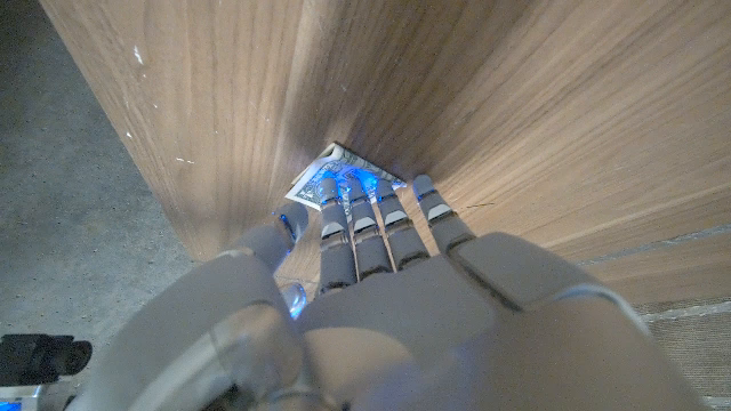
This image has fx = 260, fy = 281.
Work out whether point (408, 172) or point (263, 308) is the more distant one. Answer in JSON. Answer: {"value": "point (408, 172)"}
Work out whether point (531, 128) or point (611, 208) is the more distant one. Answer in JSON. Answer: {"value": "point (611, 208)"}
Work out whether point (403, 180) or point (491, 47) is the more distant one. Answer in JSON. Answer: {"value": "point (403, 180)"}
Depth reading at point (416, 70)? I need it in cm. Answer in JSON. Answer: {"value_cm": 12.2}
How far are point (491, 47) and point (263, 308) from each other? I need it in cm. Answer in JSON. Answer: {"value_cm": 12.7}
